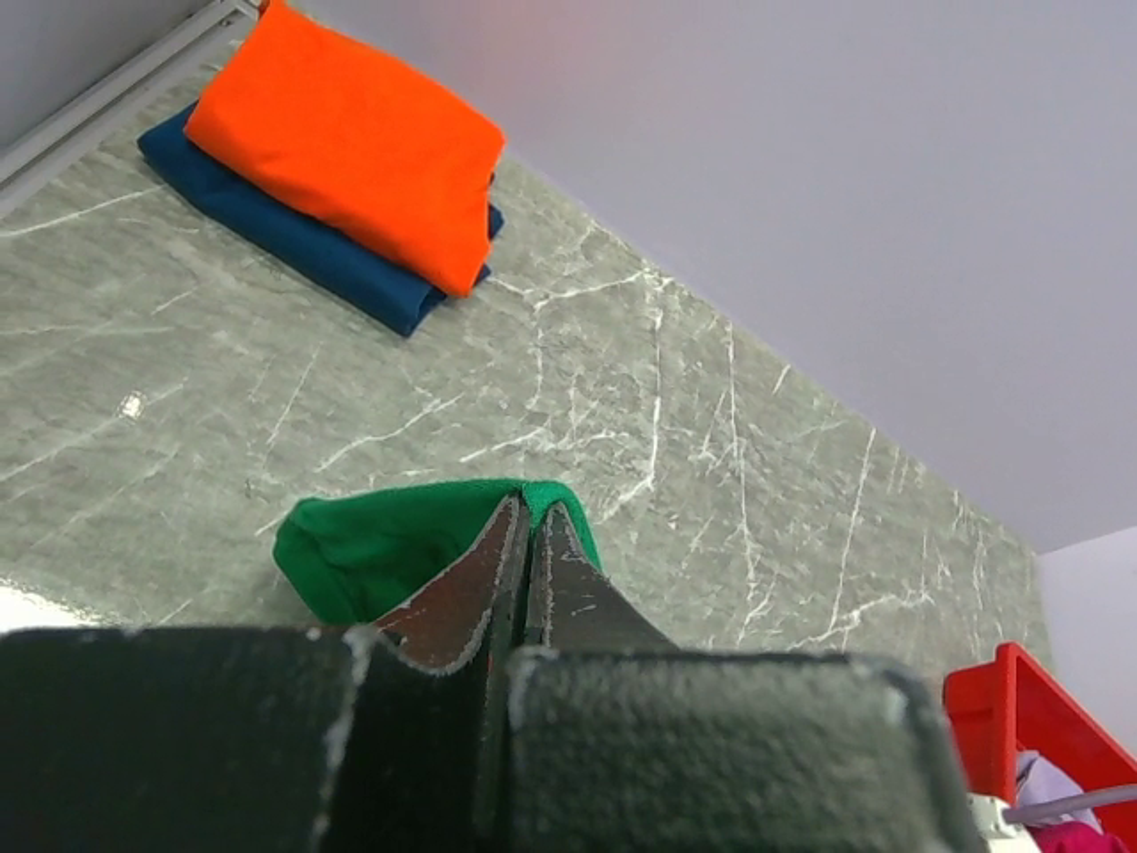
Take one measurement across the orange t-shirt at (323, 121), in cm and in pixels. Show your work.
True size ≈ 19.8 cm
Opposite edges: (224, 67), (486, 211)
Size in the image = √((486 − 224)² + (211 − 67)²) = 299 px
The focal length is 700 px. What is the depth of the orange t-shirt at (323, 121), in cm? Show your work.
Depth = focal length × true size / size in the image = 700 × 19.8 / 299 = 46.4 cm
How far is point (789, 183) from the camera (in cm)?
65.2
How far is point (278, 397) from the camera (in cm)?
44.7
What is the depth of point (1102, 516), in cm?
88.6
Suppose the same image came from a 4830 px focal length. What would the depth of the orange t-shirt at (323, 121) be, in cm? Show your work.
Depth = focal length × true size / size in the image = 4830 × 19.8 / 299 = 319.8 cm
